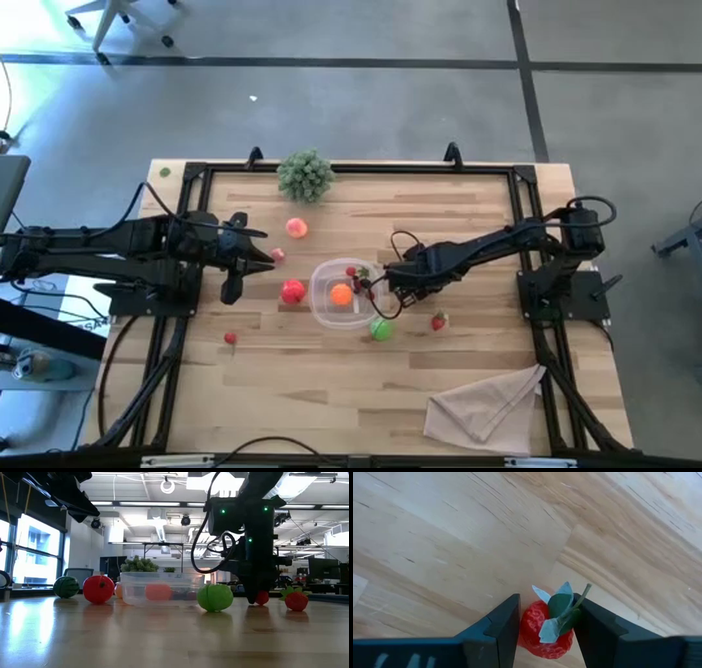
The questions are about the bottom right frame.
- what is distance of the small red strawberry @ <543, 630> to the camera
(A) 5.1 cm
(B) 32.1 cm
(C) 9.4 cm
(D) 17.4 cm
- C
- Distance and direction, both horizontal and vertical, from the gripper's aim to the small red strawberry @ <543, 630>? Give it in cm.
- 0.4 cm to the left / 0.7 cm down
